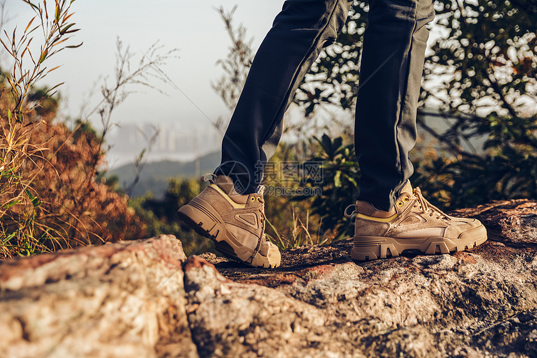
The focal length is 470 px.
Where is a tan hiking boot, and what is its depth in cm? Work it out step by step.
Position in the image: (411, 228)
Endpoints: (354, 227), (486, 230)
Size in pixels = sqrt((486 - 354)^2 + (230 - 227)^2) = 132 px
Actual size ≈ 29.3 cm
Depth = focal length * actual size / size in pixels = 470 * 29.3 / 132 = 104.3 cm
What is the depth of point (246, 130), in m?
0.945
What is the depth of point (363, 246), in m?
1.036
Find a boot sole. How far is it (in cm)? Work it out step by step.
Position in the image: (414, 244)
Endpoints: (351, 252), (486, 239)
Size in pixels = sqrt((486 - 351)^2 + (252 - 239)^2) = 136 px
Actual size ≈ 30.2 cm
Depth = focal length * actual size / size in pixels = 470 * 30.2 / 136 = 104.4 cm
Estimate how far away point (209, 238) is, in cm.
99.4
